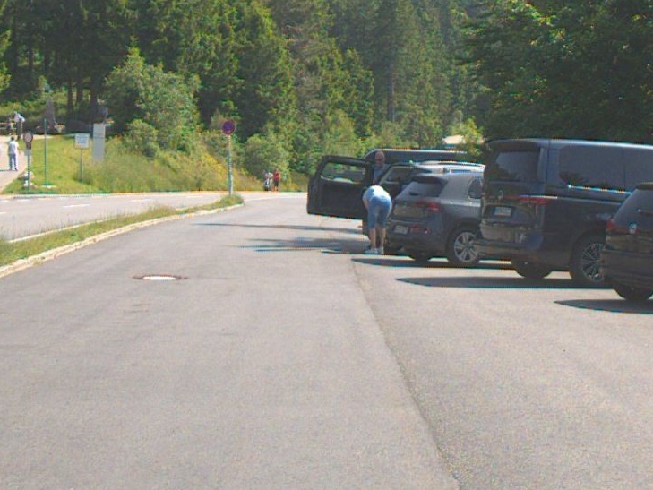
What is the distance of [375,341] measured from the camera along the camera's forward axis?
12.3m

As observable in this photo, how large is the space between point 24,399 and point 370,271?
11.7 meters

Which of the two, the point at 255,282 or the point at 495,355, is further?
the point at 255,282

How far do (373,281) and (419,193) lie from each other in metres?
4.09

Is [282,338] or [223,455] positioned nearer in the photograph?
[223,455]

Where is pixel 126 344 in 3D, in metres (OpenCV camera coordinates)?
(-1.63, 0.77, 11.86)

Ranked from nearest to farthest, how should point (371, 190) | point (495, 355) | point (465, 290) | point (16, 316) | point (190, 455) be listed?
point (190, 455), point (495, 355), point (16, 316), point (465, 290), point (371, 190)

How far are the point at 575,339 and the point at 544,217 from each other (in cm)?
632

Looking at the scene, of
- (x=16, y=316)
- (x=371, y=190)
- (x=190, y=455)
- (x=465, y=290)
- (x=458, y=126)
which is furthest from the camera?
(x=458, y=126)

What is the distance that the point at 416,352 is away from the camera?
11.6 m

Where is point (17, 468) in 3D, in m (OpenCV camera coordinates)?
(-1.53, 1.05, 7.22)

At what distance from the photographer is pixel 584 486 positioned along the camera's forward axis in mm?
6951

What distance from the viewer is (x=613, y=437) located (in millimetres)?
8283

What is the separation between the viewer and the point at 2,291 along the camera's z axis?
16803 mm

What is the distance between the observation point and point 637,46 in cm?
2958

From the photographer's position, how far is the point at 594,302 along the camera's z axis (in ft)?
54.6

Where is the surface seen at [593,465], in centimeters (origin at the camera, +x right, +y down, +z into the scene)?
(136, 107, 748)

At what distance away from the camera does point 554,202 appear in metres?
19.0

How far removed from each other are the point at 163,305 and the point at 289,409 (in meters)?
6.73

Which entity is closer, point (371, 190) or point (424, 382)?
point (424, 382)

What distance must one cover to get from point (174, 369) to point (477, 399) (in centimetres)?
237

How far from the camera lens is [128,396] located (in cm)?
915

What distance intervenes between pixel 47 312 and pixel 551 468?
8224 millimetres
